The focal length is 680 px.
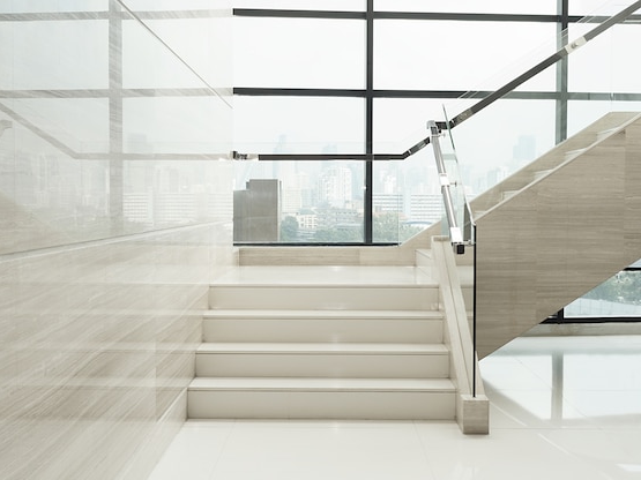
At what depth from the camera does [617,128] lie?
4.70m

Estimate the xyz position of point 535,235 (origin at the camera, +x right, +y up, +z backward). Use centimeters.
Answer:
(149, 3, -472)

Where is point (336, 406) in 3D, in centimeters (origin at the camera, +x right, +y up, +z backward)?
(10, -100, -409)

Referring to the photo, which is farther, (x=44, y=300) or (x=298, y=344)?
(x=298, y=344)

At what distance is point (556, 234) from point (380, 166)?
8.49 ft

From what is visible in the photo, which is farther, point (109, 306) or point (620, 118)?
point (620, 118)

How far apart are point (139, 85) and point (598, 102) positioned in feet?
10.8

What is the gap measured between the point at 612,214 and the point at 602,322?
3.00m

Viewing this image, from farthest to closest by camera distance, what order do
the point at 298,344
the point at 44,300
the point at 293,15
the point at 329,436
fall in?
1. the point at 293,15
2. the point at 298,344
3. the point at 329,436
4. the point at 44,300

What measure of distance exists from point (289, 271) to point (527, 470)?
3231 millimetres

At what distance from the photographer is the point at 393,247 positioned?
22.7 feet

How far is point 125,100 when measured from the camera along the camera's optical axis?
9.52 feet

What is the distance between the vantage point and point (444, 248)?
4708mm

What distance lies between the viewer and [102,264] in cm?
260

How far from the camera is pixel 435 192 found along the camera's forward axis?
6036 mm

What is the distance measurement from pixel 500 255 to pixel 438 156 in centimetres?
95

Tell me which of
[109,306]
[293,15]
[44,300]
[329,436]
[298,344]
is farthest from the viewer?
[293,15]

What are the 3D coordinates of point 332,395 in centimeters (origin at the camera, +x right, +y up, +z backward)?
(7, -93, -410)

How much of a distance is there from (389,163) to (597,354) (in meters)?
2.67

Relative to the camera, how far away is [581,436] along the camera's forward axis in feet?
12.6

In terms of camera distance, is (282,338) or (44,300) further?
(282,338)

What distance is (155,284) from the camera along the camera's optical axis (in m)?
3.43

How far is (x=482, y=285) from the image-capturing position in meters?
4.76
